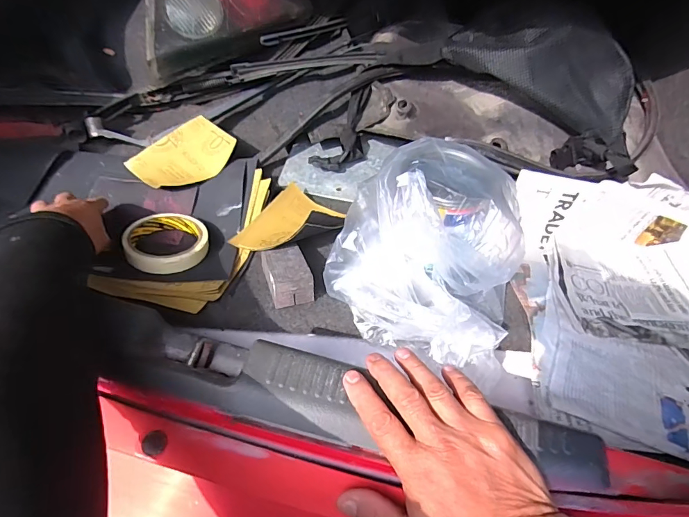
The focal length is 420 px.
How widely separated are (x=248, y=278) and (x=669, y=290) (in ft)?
1.713

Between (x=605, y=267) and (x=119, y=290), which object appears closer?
(x=119, y=290)

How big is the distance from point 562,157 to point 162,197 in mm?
569

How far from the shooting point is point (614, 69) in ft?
1.885

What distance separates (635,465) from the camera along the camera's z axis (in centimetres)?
31.3

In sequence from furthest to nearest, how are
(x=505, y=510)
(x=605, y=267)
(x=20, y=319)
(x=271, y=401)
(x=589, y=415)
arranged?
(x=605, y=267) → (x=589, y=415) → (x=271, y=401) → (x=505, y=510) → (x=20, y=319)

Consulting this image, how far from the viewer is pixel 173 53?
0.622m

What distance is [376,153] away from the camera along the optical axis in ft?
2.138

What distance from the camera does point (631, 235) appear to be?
1.868 feet

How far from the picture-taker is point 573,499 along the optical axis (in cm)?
30.1

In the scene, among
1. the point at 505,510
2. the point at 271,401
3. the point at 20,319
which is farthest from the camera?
the point at 271,401

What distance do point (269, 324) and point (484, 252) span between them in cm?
24.0

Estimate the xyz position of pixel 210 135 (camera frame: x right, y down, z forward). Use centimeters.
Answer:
(-20.3, -18.6, 63.3)

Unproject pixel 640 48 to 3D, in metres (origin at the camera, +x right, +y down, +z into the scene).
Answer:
(0.478, -0.340, 0.676)

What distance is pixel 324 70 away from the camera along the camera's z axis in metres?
0.695

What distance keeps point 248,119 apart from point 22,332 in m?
0.545

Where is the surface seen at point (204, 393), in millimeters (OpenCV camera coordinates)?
(-111, 107, 330)

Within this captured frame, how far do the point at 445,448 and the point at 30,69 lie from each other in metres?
0.844

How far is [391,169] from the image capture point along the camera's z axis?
47.2 centimetres

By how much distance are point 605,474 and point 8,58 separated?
0.956m

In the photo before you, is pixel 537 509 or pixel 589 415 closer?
pixel 537 509

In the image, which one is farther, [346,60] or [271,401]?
[346,60]

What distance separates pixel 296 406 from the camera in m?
0.320
